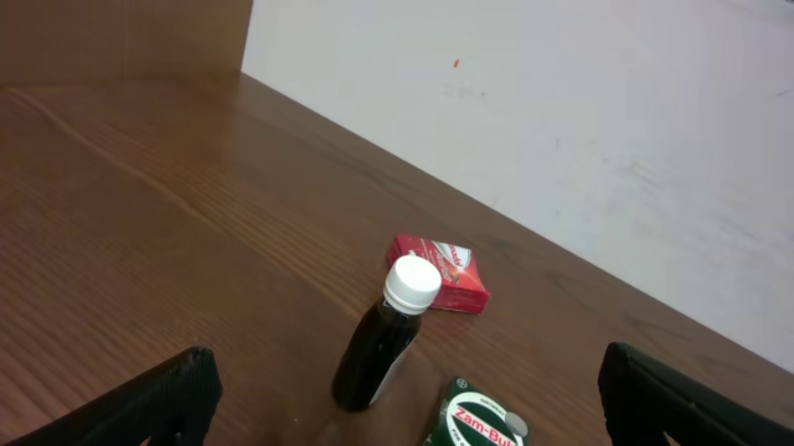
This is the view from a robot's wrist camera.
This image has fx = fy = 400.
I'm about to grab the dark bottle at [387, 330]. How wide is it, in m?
~0.031 meters.

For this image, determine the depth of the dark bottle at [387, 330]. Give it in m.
~0.229 meters.

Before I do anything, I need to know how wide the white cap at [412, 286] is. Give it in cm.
~2.9 centimeters.

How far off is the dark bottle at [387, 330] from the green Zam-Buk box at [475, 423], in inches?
~3.8 inches.

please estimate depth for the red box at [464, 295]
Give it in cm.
~37.6 centimeters.

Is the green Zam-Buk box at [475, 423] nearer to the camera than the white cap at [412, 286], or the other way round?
The white cap.

